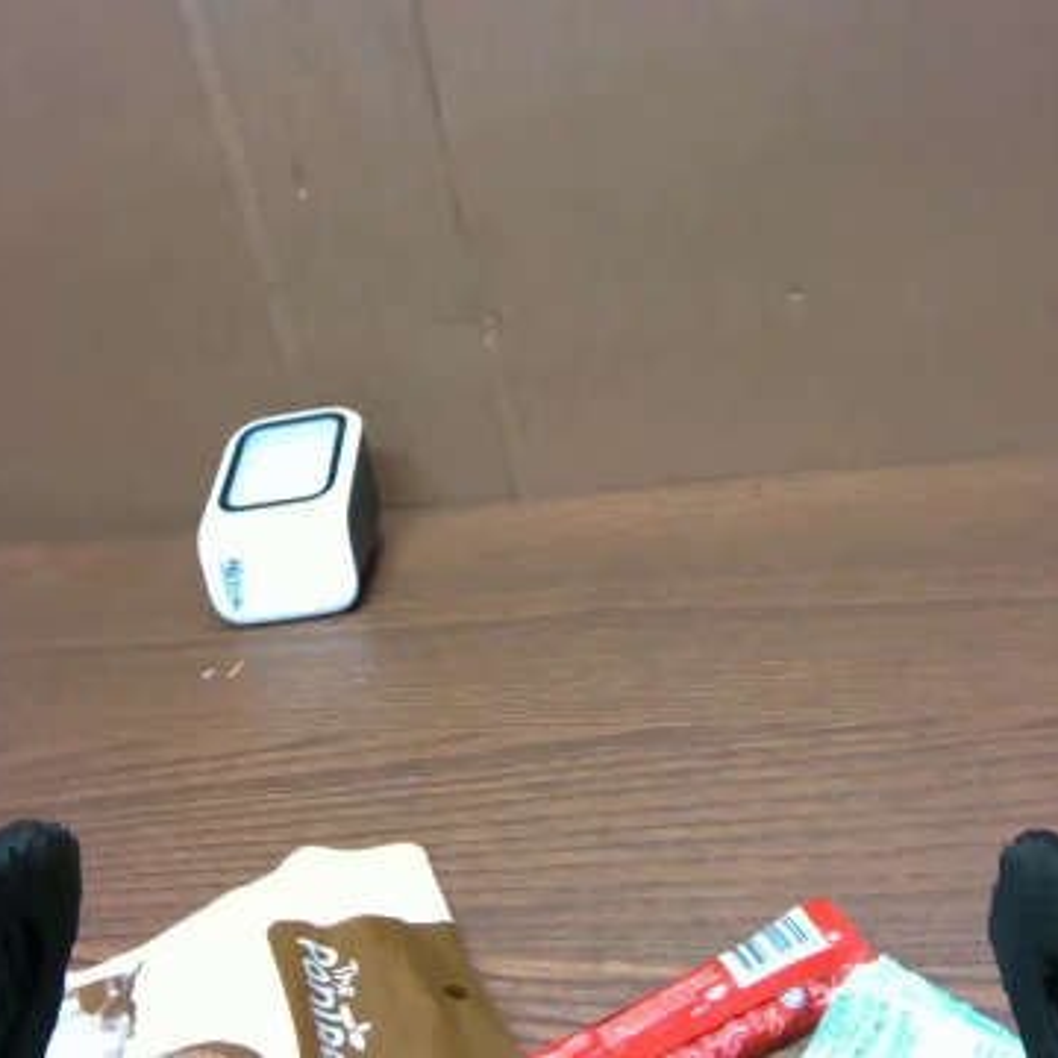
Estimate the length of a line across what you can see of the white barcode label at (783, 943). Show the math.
True span ≈ 2.9 cm
Edge pixels: (732, 975), (813, 926)
Apparent span = √((813 - 732)² + (975 - 926)²) = 95 px
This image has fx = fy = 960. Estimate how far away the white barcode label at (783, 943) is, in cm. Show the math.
Distance from the camera = focal length × true span / apparent span = 960 × 2.9 / 95 = 29.3 cm
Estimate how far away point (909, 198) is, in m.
0.533
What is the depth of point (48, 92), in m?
0.607
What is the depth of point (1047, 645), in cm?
41.4
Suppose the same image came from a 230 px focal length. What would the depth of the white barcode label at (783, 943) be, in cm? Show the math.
Distance from the camera = focal length × true span / apparent span = 230 × 2.9 / 95 = 7.0 cm
